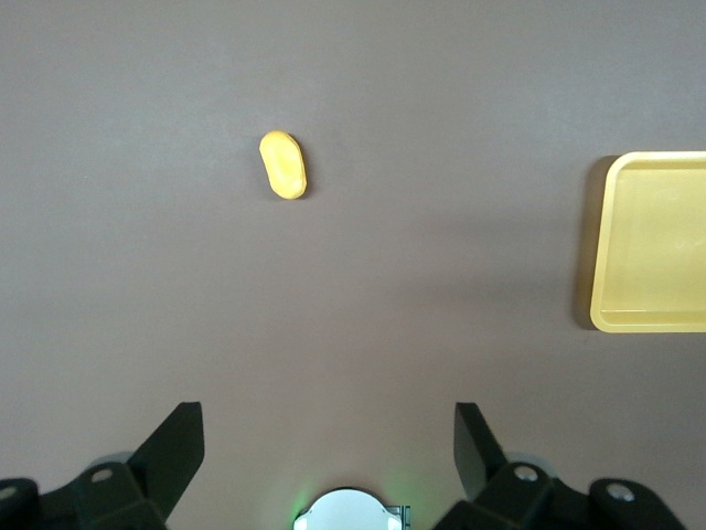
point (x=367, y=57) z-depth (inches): 23.0
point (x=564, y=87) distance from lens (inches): 23.1
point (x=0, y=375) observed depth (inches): 27.5
